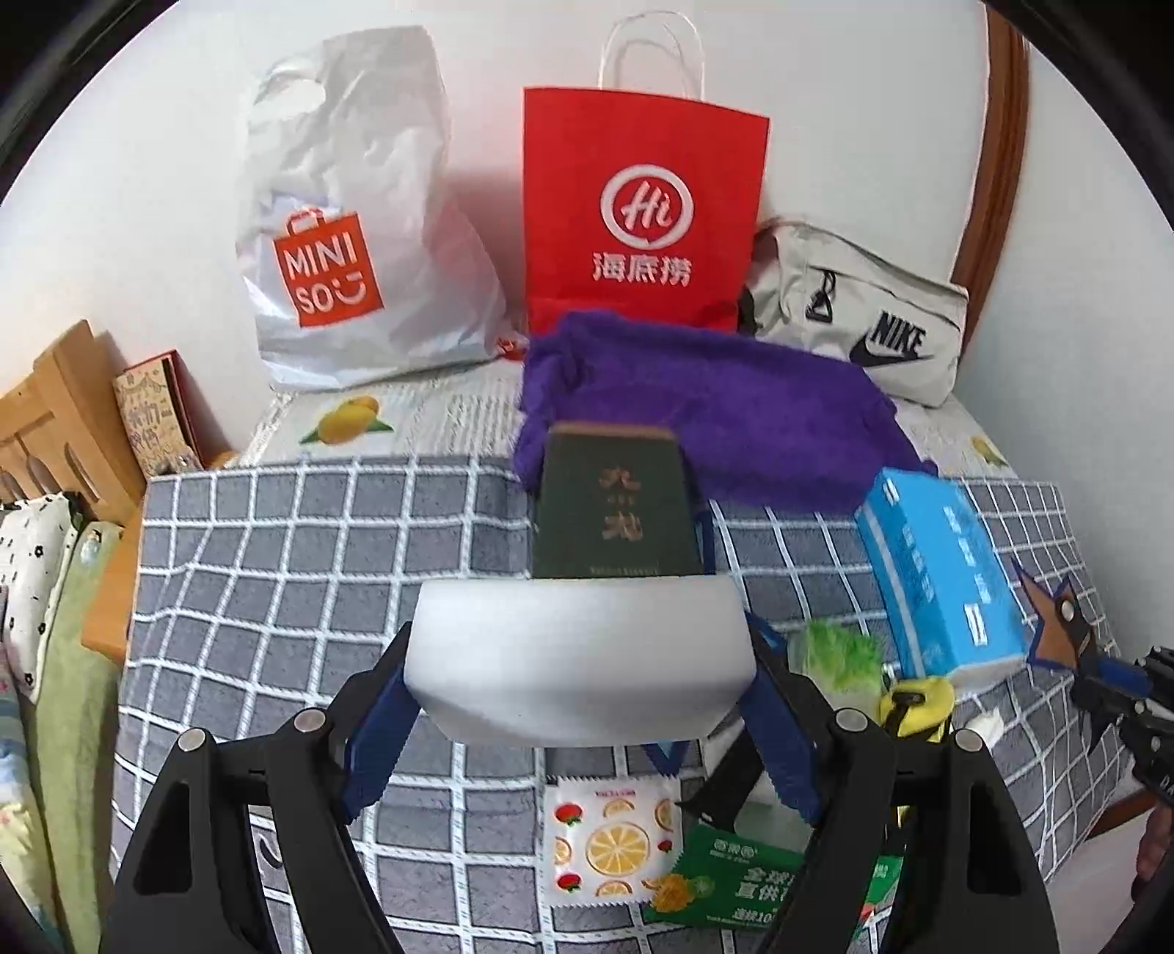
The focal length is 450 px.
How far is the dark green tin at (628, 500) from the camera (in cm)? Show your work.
Actual span ≈ 8.1 cm
Edges: (534, 500), (692, 500)
Span in pixels = 692 - 534 = 158 px
Depth = focal length · actual span / span in pixels = 450 · 8.1 / 158 = 23.1 cm
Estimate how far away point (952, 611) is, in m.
0.189
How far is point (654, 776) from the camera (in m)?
0.187
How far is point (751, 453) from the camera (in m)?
0.343
